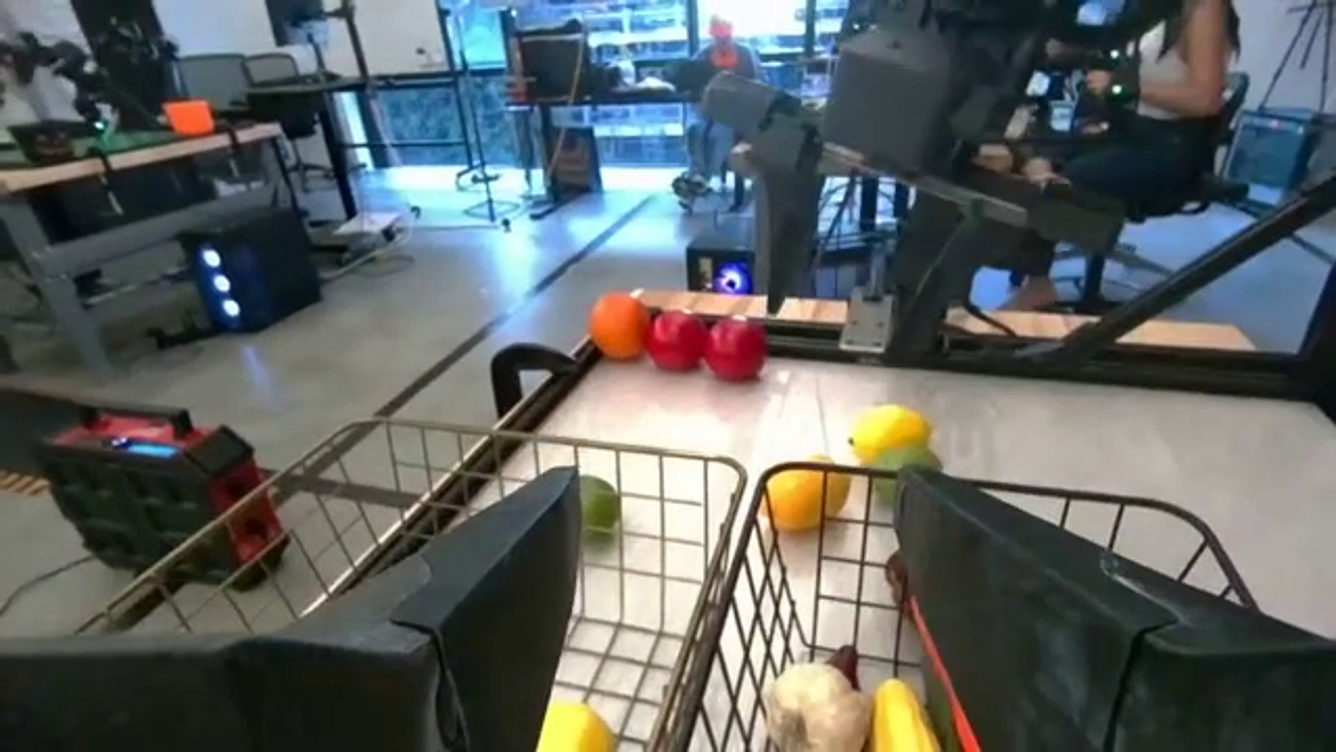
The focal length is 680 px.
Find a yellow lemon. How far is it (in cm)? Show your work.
Position in the image: (892, 427)
Opposite edges: (850, 443), (923, 418)
Size in the image = √((923 − 850)² + (443 − 418)²) = 77 px
True size ≈ 6.4 cm
Distance = focal length × true size ÷ size in the image = 680 × 6.4 ÷ 77 = 56.5 cm
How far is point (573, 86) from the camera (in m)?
3.694
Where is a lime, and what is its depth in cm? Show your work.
Position in the image: (600, 500)
Opposite edges: (601, 479), (601, 531)
Size in the image = 531 − 479 = 52 px
True size ≈ 4.0 cm
Distance = focal length × true size ÷ size in the image = 680 × 4.0 ÷ 52 = 52.3 cm
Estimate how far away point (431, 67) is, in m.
4.628
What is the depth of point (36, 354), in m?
2.932
